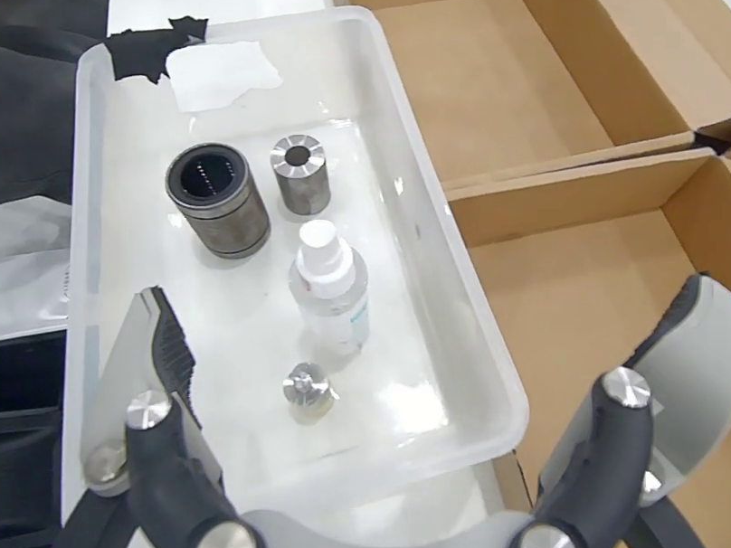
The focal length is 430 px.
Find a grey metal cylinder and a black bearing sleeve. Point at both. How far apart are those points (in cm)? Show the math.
Grey metal cylinder: at (299, 170), depth ≈ 29.7 cm
Black bearing sleeve: at (218, 198), depth ≈ 26.3 cm
Difference across the image ≈ 4.8 cm
Depth difference = 29.7 - 26.3 = 3.4 cm
Straight-line distance = √(difference across the image² + depth difference²) = √(4.8² + 3.4²) = 5.9 cm
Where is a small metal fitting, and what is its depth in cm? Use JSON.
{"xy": [308, 390], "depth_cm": 25.7}
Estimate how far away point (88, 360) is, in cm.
19.7
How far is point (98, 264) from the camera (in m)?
0.223
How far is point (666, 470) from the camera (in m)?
0.082
